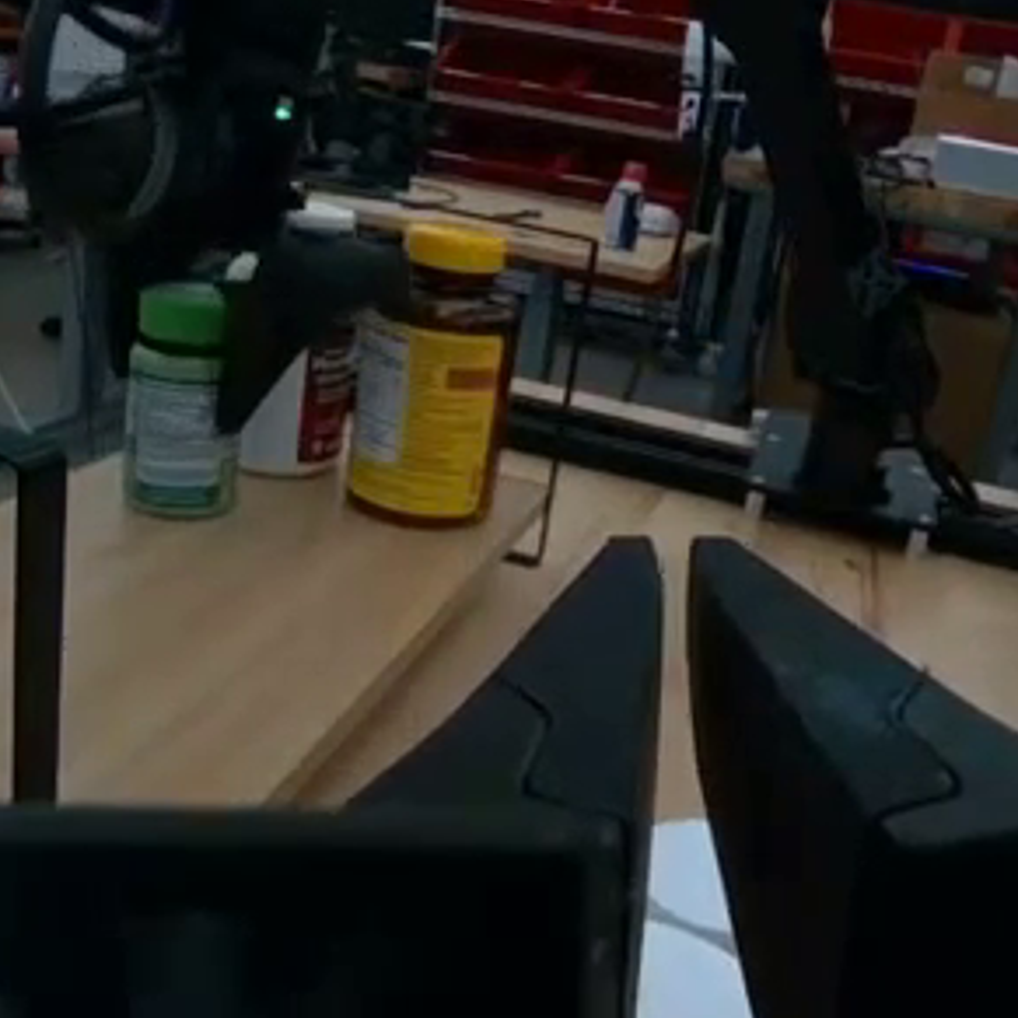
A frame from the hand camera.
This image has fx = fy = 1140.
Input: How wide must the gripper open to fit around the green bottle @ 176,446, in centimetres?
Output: Around 3.7 centimetres across.
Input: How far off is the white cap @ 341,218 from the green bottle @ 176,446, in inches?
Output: Straight line: 4.9 inches.
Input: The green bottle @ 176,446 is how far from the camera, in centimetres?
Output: Maybe 47.8 centimetres.
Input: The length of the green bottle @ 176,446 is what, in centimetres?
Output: It's about 9.9 centimetres long.
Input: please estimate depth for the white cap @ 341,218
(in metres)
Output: Somewhere near 0.515 metres.
